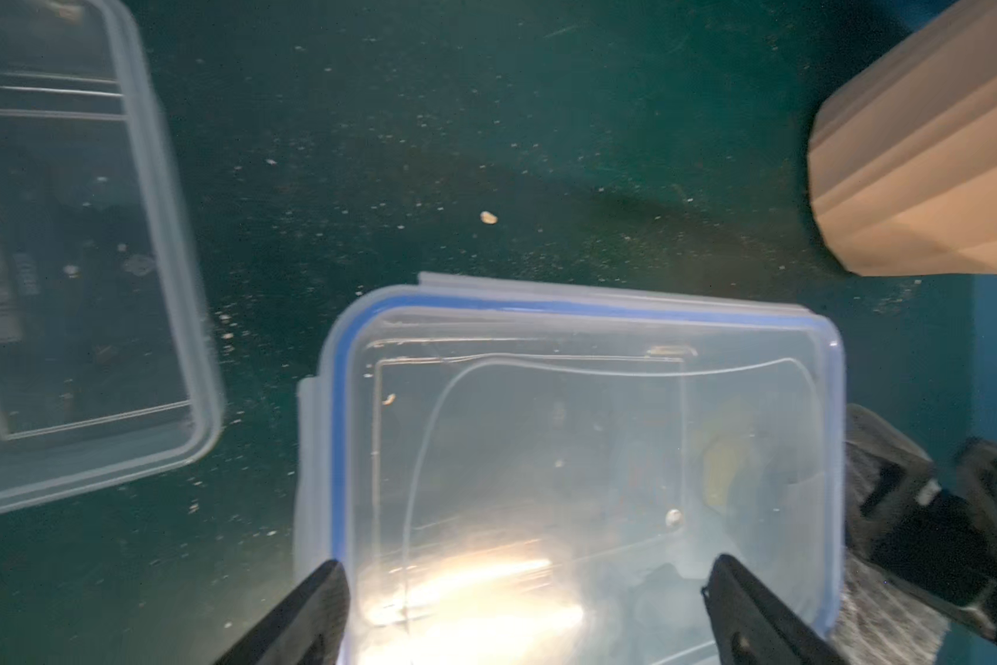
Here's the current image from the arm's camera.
Operator: Report the distance the small lunch box at column 80, row 235 lies ahead of the fingertips along the gripper's heading.
a: 0.08 metres
b: 0.03 metres
c: 0.05 metres
Robot: a
Operator: What lateral and vertical jog brings the TCP onto the line toward the small lunch box at column 80, row 235?
a: 0.16 metres left, then 0.06 metres up
b: 0.16 metres left, then 0.06 metres down
c: 0.16 metres right, then 0.06 metres up
d: 0.16 metres right, then 0.06 metres down
Robot: a
